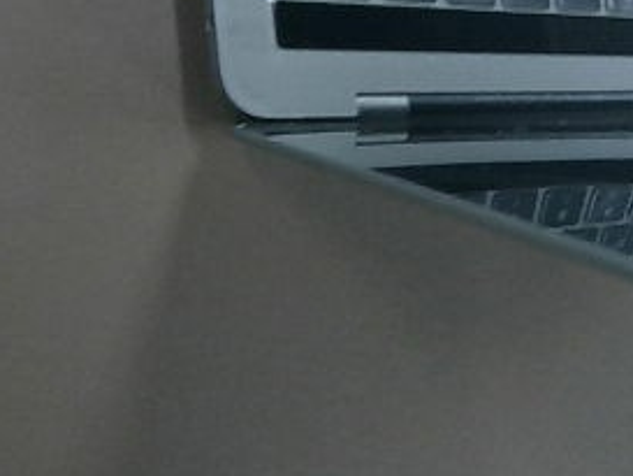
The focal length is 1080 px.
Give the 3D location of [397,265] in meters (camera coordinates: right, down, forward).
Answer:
(0.020, 0.007, 0.266)

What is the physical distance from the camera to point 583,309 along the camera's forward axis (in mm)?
294

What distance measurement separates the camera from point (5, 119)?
0.225m

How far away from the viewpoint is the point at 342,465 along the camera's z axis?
25.5 centimetres

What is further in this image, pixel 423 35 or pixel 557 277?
pixel 557 277

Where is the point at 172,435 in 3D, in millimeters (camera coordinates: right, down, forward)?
(-30, 41, 237)

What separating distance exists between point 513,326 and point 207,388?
0.281 ft

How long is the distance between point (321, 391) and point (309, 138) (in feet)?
0.191

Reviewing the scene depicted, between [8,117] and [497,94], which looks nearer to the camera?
[8,117]

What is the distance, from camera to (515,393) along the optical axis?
0.281 m

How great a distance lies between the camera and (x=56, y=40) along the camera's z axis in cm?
23.0

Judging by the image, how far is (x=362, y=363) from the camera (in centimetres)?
26.0

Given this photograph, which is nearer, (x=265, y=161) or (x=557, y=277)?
(x=265, y=161)

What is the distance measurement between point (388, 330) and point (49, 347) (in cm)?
7.9

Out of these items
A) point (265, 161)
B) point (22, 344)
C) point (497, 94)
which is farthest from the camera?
point (497, 94)

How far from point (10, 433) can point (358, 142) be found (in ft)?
0.313

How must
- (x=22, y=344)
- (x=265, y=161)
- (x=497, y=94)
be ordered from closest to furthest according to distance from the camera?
(x=22, y=344)
(x=265, y=161)
(x=497, y=94)

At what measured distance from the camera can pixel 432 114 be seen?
0.265 metres

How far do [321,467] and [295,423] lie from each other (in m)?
0.012

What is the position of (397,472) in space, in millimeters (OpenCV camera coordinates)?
(20, 56, 262)

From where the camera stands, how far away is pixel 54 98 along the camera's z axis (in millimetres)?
230

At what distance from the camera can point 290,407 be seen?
250 mm
